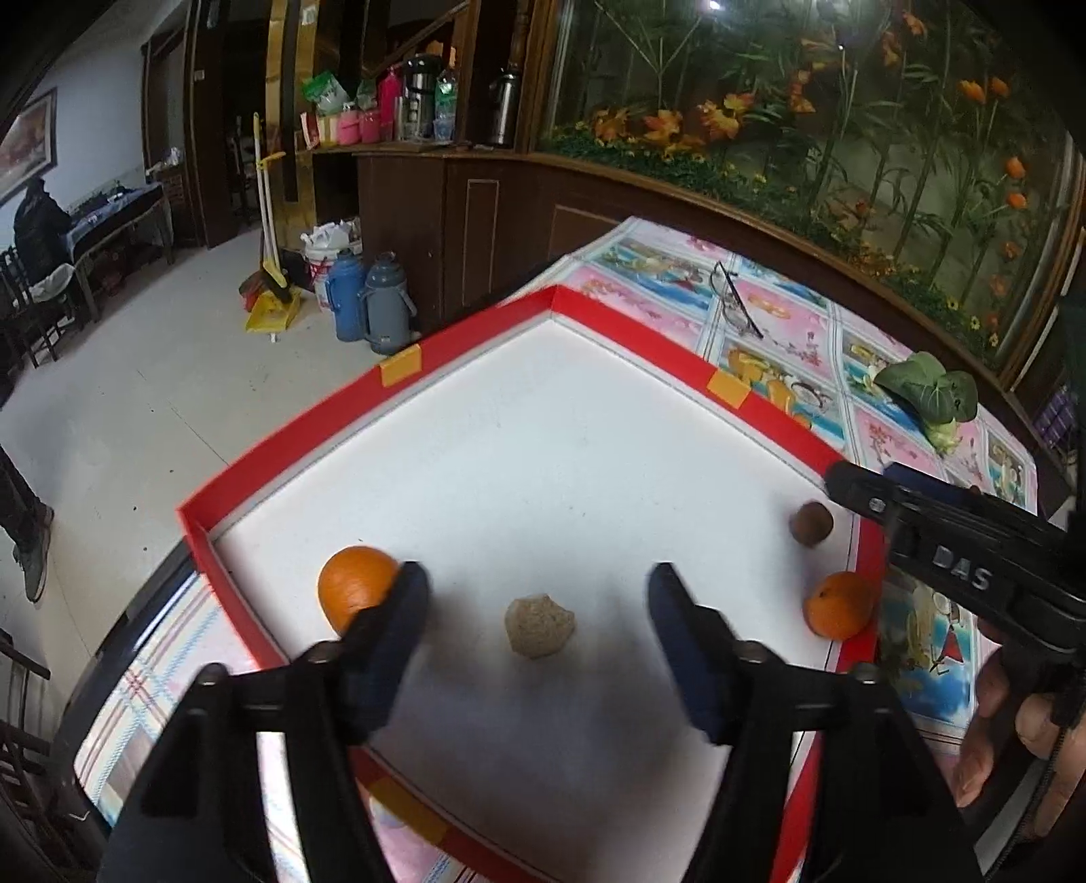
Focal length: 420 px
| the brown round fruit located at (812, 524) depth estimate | 17.1 cm |
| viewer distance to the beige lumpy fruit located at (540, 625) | 12.8 cm |
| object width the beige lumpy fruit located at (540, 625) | 2.3 cm |
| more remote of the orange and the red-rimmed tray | the red-rimmed tray |
